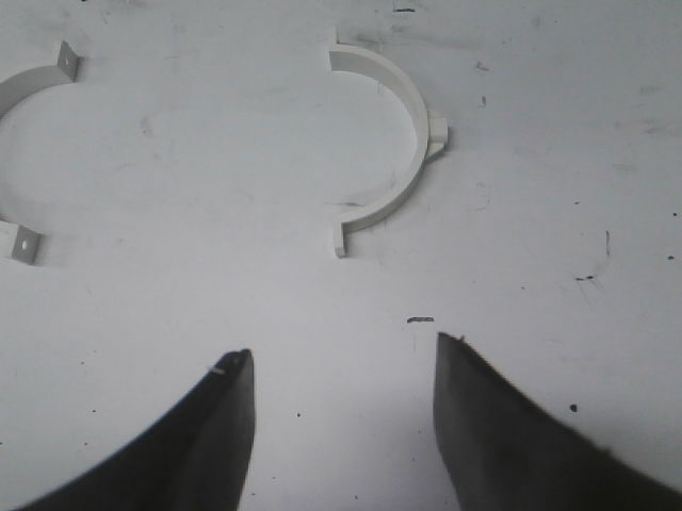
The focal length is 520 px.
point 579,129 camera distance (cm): 33.0
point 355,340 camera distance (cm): 30.3
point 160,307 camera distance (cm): 31.7
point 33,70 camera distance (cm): 35.1
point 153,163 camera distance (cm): 34.4
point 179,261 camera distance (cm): 32.4
